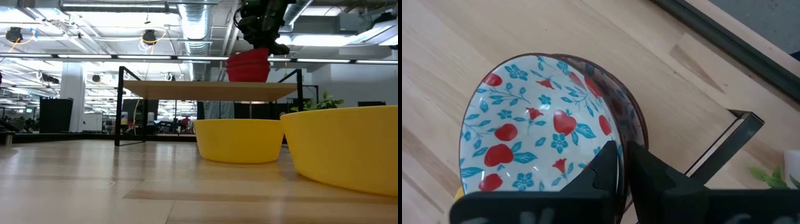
Is the separation between the top floral bowl @ (602, 128) and the tool tip below 8 centimetres? Yes or no? Answer: yes
